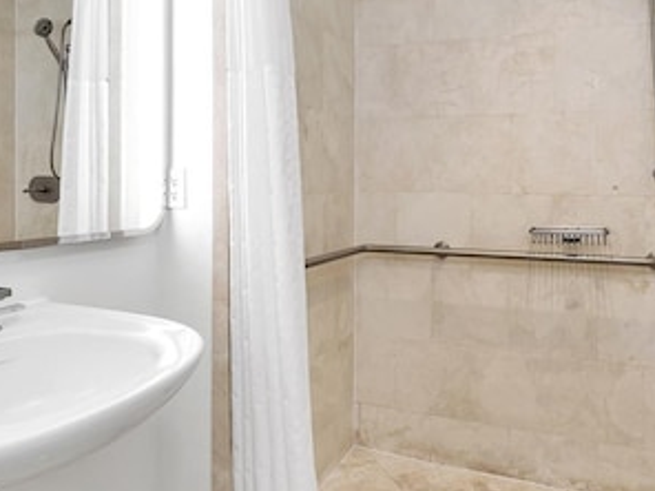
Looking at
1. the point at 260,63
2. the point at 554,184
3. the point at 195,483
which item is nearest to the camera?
the point at 260,63

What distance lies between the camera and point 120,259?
1616mm

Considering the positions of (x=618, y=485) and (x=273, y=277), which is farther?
(x=618, y=485)

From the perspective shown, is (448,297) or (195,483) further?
(448,297)

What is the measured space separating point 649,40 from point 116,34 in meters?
1.73

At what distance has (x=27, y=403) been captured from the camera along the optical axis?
49.9 inches

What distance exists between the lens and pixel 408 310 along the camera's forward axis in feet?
7.99

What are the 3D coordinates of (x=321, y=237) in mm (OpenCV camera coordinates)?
(-15, -40, 2135)

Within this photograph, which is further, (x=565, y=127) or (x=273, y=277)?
(x=565, y=127)

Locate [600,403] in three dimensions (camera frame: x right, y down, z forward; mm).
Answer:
(977, 547, 2176)

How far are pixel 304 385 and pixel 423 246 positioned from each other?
3.02 feet

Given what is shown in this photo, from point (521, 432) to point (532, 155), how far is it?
3.38 feet

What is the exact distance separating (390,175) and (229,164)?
3.12ft

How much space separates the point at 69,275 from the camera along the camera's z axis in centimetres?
149

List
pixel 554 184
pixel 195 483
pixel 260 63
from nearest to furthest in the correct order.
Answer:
1. pixel 260 63
2. pixel 195 483
3. pixel 554 184

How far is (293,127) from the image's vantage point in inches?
62.6

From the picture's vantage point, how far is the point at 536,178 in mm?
2150

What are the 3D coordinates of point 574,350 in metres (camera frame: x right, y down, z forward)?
(0.89, 0.37, 2.19)

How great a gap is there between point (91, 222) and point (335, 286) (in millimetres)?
1034

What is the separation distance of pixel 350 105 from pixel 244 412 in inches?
49.8

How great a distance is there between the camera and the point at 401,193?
237 centimetres

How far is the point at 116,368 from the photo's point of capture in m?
1.28

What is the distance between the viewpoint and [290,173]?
159 cm
